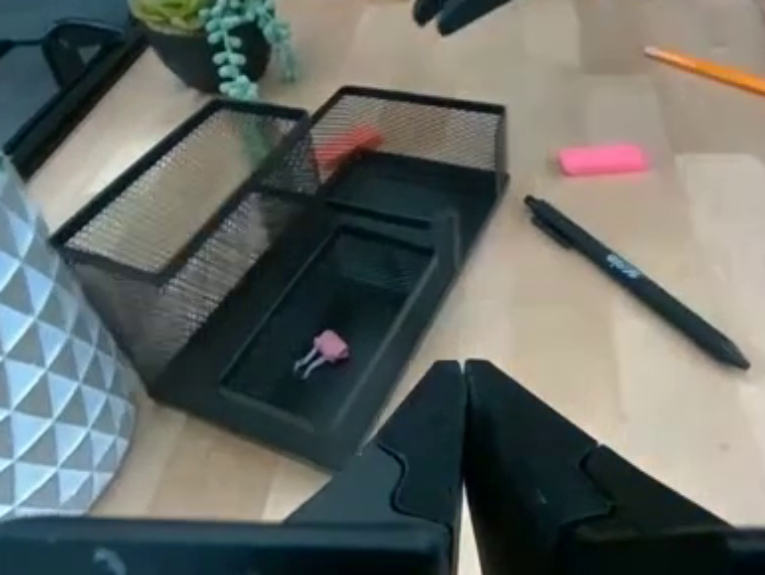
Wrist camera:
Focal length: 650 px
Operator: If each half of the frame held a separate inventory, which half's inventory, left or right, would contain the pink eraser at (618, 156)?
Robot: right
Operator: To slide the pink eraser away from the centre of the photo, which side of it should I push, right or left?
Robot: left
